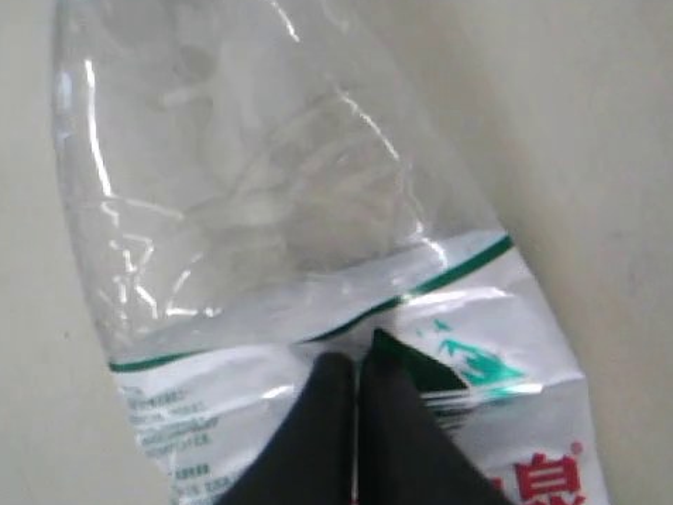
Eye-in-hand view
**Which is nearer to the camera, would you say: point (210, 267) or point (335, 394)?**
Point (335, 394).

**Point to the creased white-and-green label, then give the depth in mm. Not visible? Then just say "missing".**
(514, 377), 114 mm

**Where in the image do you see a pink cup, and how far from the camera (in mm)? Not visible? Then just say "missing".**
missing

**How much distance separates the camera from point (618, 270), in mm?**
110 mm.

